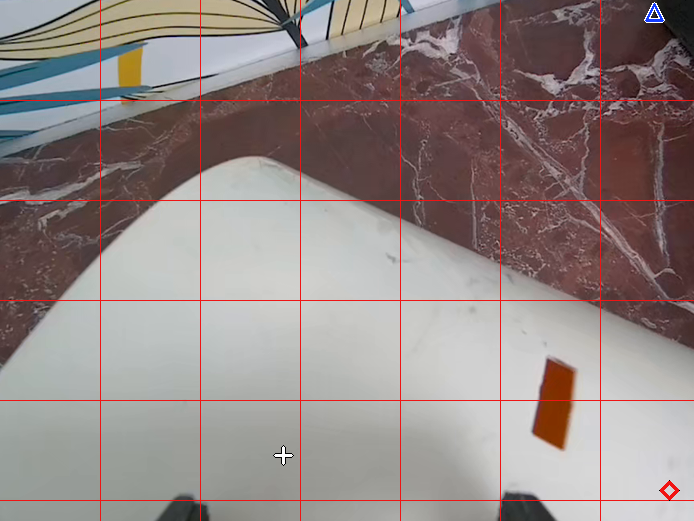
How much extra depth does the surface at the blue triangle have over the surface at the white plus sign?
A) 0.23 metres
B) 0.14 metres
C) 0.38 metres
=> C
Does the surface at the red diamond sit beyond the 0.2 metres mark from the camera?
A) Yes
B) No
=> B
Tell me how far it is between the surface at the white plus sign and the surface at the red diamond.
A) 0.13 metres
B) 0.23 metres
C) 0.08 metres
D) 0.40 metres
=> C
